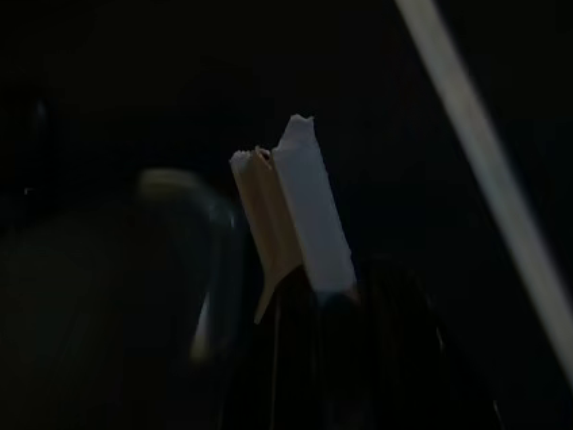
estimated depth of the surface at (335, 225) (centimetres): 9.6
the surface at (380, 15) ↔ the surface at (335, 225) distance (centimetres): 57.6
depth at the surface at (477, 126) (centimetres): 60.6
camera range to the surface at (380, 15) (centimetres): 61.5
camera-to-surface at (520, 191) distance (centimetres): 60.9
estimated depth of the surface at (310, 7) (centimetres): 62.4
the surface at (538, 360) observed depth (centimetres): 61.1
the surface at (520, 191) / the surface at (310, 7) distance (centimetres): 31.8
